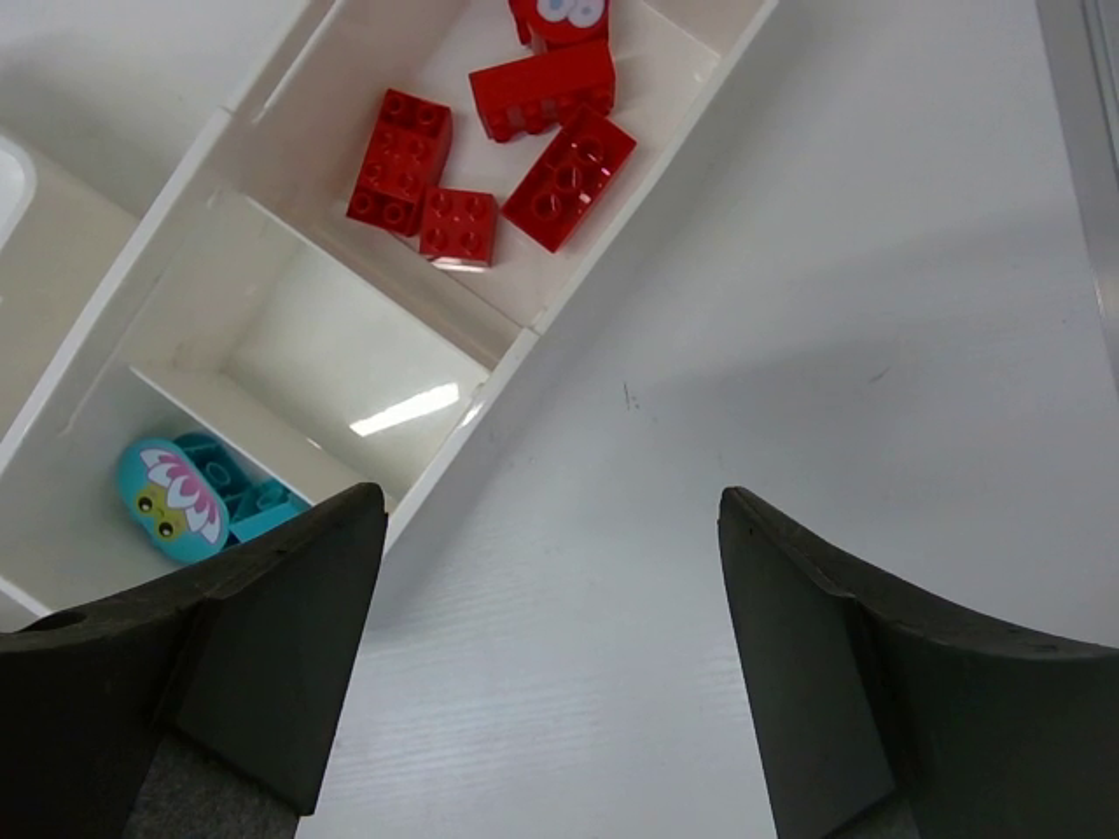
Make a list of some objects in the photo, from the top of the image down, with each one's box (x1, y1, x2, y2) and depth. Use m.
white divided tray: [0, 0, 776, 614], 0.325 m
red toy block: [470, 40, 615, 143], 0.298 m
red toy block: [348, 89, 453, 236], 0.312 m
red toy block: [502, 107, 636, 252], 0.312 m
white plastic container: [0, 133, 136, 631], 0.279 m
red toy block: [420, 187, 498, 267], 0.315 m
blue toy block: [175, 432, 252, 512], 0.323 m

